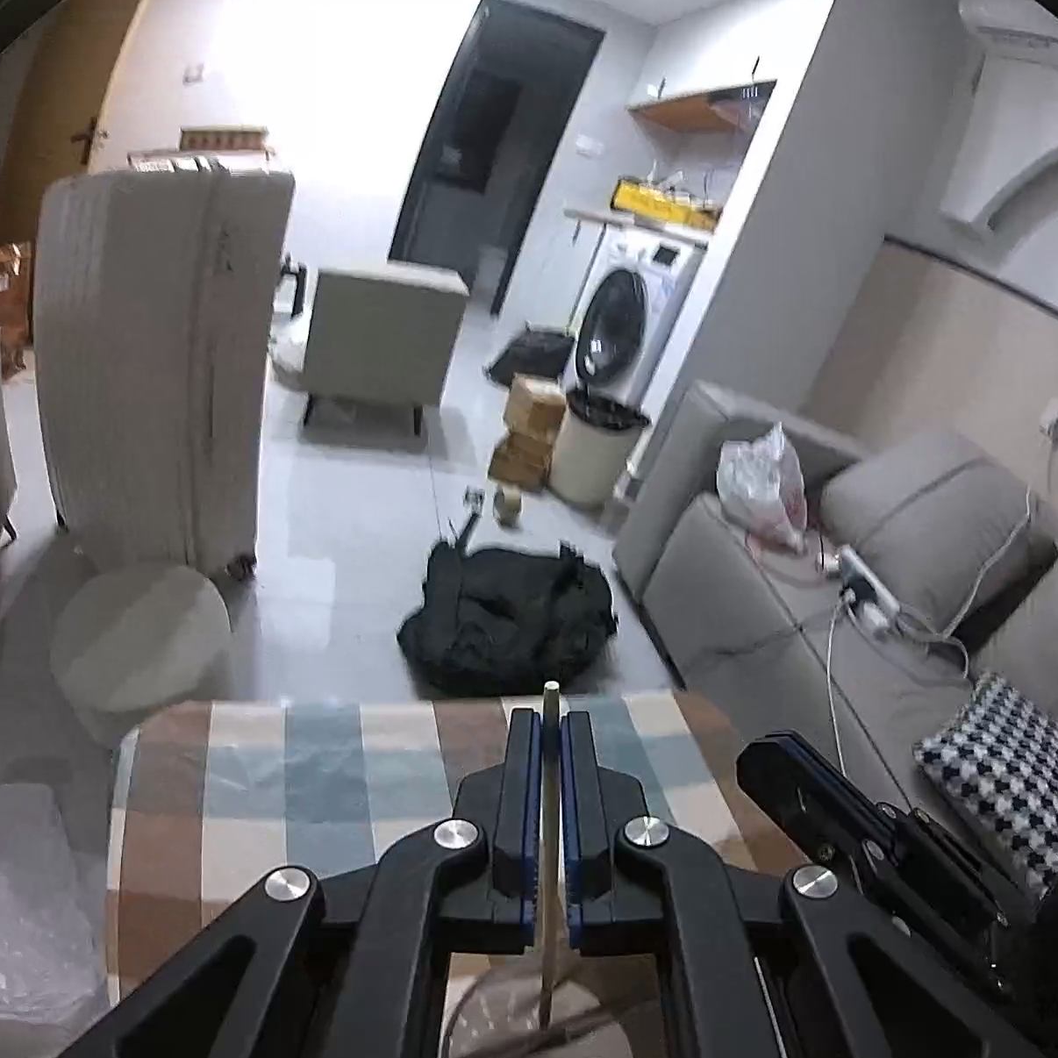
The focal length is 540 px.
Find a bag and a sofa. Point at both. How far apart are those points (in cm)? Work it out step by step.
Bag: at (509, 617), depth ≈ 99.4 cm
Sofa: at (928, 546), depth ≈ 85.0 cm
Gap in the image plane ≈ 81.5 cm
Depth gap = 99.4 − 85.0 = 14.4 cm
Straight-line distance = √(gap in the image plane² + depth gap²) = √(81.5² + 14.4²) = 82.8 cm
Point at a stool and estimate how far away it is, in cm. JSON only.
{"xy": [139, 625], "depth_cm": 57.1}
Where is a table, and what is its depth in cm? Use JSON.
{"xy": [303, 788], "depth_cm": 35.6}
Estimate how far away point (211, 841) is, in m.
0.295
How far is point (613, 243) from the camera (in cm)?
182.2
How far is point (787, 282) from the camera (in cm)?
130.7
